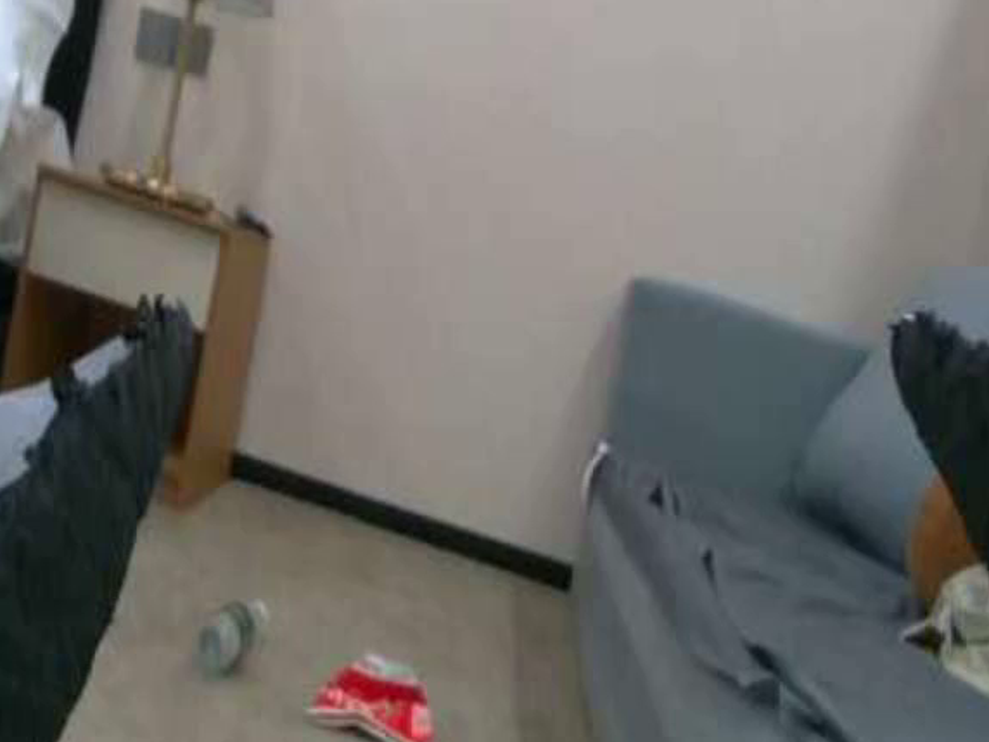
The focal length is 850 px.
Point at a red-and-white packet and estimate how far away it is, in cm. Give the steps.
Location: (379, 701)
Edge pixels: (329, 683), (431, 718)
Size in the image = sqrt((431 - 329)^2 + (718 - 683)^2) = 108 px
True size: about 14.5 cm
Depth = focal length * true size / size in the image = 850 * 14.5 / 108 = 114.1 cm
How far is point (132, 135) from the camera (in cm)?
202.9
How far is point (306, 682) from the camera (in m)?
1.212
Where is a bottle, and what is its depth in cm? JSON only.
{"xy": [229, 635], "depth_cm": 115.0}
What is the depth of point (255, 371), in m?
2.015
